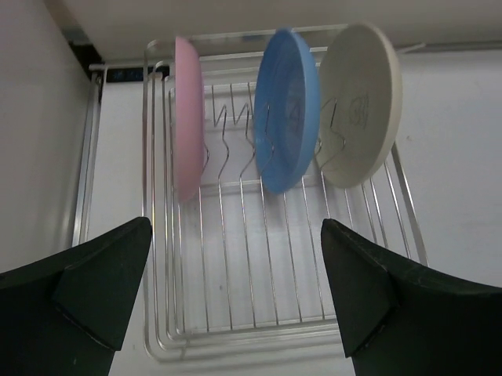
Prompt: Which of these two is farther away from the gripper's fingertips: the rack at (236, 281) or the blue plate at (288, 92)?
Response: The rack.

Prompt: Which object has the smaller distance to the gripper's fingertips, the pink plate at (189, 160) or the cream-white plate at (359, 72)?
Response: The pink plate.

